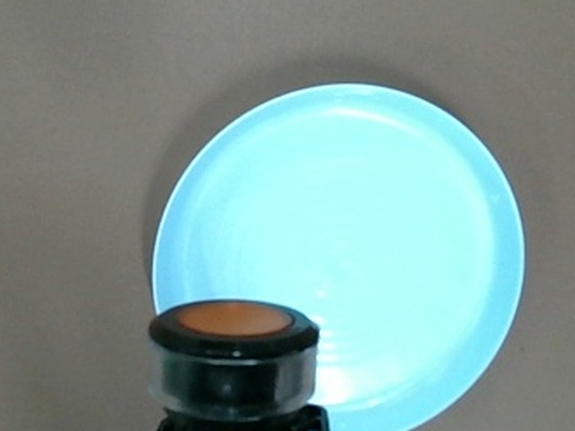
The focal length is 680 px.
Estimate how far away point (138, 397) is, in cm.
35.4
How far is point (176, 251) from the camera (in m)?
0.326
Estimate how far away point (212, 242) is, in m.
0.333
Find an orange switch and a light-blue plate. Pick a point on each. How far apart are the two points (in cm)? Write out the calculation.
Orange switch: at (231, 411), depth ≈ 12.8 cm
Light-blue plate: at (372, 237), depth ≈ 34.2 cm
Gap across the image ≈ 6.8 cm
Depth gap = 34.2 − 12.8 = 21.4 cm
Total distance = √(gap across the image² + depth gap²) = √(6.8² + 21.4²) = 22.5 cm
